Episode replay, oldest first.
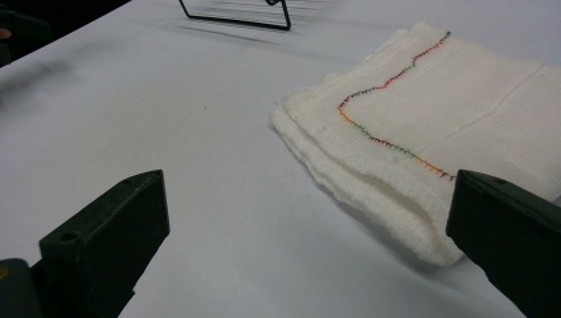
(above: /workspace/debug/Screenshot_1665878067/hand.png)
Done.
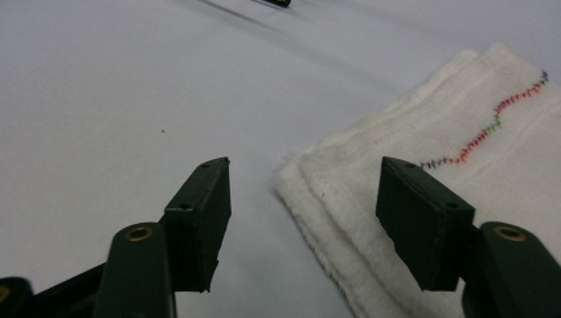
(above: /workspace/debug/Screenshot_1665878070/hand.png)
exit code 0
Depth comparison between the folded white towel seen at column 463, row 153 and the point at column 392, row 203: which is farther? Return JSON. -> {"value": "folded white towel seen at column 463, row 153"}
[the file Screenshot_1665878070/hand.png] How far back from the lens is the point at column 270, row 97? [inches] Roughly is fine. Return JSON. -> {"value_in": 7}
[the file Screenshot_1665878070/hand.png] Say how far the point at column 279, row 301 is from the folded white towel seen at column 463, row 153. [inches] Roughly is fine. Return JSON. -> {"value_in": 4}
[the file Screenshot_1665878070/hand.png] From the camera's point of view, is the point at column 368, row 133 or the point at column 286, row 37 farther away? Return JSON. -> {"value": "point at column 286, row 37"}
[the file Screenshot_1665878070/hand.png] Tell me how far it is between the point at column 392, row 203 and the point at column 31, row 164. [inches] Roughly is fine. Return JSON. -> {"value_in": 7}
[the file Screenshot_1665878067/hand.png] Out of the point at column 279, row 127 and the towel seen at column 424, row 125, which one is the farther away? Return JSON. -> {"value": "point at column 279, row 127"}
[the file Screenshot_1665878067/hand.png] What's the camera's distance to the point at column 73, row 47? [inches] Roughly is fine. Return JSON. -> {"value_in": 18}
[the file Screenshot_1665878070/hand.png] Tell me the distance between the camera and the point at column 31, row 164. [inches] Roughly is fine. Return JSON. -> {"value_in": 6}
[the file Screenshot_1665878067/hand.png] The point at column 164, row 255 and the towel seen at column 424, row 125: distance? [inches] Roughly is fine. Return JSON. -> {"value_in": 7}
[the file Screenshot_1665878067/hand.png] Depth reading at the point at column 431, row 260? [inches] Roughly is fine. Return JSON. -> {"value_in": 5}
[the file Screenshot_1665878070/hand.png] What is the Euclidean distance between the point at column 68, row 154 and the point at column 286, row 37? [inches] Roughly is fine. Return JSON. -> {"value_in": 6}
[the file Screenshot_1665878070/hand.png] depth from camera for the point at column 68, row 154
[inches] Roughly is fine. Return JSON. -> {"value_in": 6}
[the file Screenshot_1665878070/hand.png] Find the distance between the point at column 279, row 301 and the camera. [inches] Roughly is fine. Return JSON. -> {"value_in": 4}
